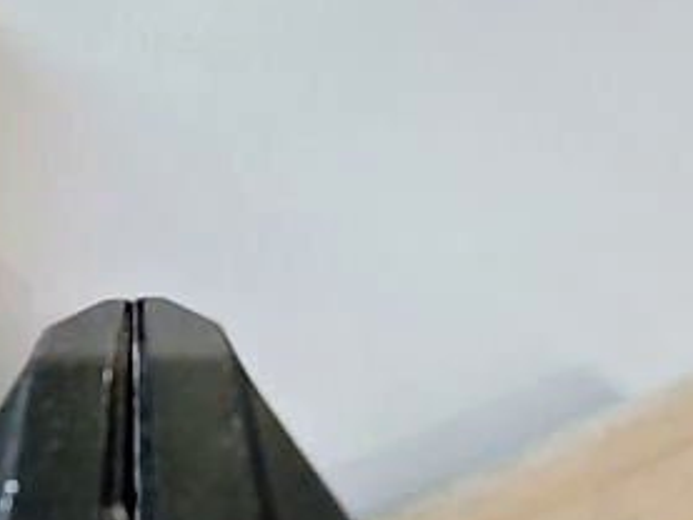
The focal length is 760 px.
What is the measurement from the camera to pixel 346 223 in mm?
132

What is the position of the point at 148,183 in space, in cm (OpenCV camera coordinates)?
(-3.2, -1.3, 12.1)

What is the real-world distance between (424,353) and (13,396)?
0.223ft

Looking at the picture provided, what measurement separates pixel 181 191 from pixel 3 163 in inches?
1.15

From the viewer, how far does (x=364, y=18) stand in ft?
0.539

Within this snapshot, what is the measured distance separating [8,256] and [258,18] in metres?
0.074

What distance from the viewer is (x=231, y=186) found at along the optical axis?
0.127m

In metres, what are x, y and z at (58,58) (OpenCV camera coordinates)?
(-0.050, -0.036, 0.128)

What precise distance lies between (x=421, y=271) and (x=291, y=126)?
35 millimetres

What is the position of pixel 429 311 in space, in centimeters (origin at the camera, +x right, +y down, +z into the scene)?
(1.3, 0.8, 12.8)

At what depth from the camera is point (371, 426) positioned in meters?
0.112

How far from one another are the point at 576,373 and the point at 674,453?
1.9cm

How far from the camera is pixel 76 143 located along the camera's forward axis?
120 millimetres

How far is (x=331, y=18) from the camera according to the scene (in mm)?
161

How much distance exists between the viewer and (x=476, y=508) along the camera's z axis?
9.8cm

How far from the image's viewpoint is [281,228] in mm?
126

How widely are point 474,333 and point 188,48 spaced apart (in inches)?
2.83

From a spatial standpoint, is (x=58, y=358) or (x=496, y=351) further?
(x=496, y=351)

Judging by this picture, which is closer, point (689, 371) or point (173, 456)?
point (173, 456)

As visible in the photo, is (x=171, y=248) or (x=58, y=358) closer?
(x=58, y=358)

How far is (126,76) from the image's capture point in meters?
0.132
